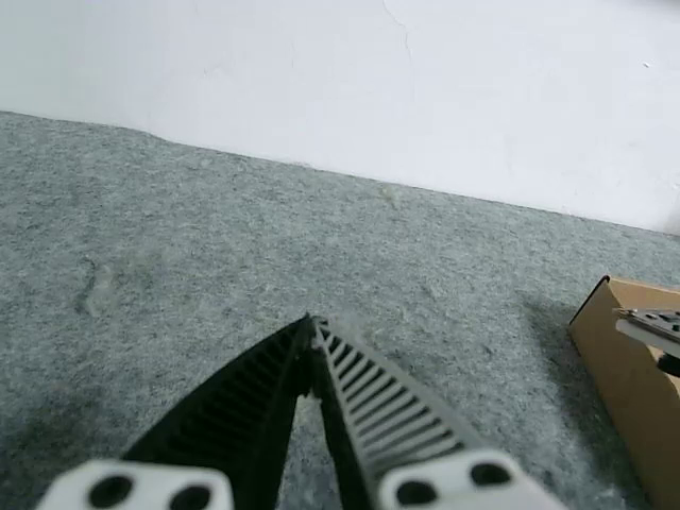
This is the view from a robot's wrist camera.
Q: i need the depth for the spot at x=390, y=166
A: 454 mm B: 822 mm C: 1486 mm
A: A
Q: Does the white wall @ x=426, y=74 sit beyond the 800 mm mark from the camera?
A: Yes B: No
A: B
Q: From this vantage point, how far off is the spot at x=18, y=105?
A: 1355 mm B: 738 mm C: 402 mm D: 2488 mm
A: C
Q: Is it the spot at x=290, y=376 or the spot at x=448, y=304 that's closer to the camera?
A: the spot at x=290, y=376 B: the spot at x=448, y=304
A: A
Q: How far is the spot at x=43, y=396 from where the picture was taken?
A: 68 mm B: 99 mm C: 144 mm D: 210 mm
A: D
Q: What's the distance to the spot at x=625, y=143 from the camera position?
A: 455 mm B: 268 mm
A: A
